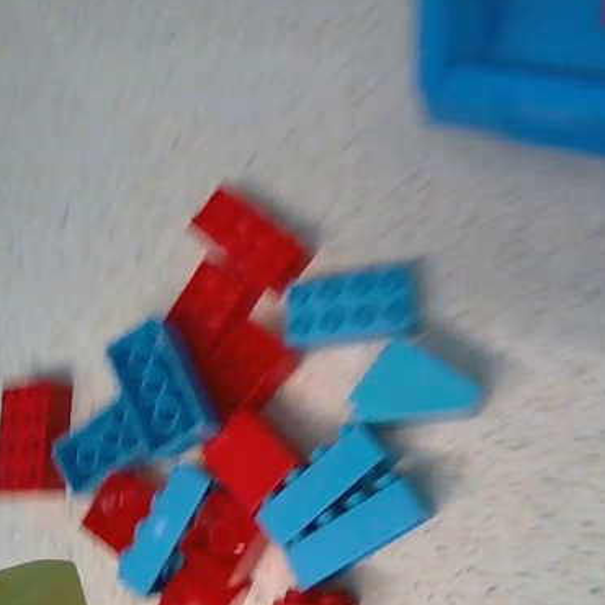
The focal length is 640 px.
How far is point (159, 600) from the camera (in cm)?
32.5
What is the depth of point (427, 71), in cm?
28.3
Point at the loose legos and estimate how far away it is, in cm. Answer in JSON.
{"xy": [249, 429], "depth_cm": 30.0}
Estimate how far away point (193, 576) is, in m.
0.305
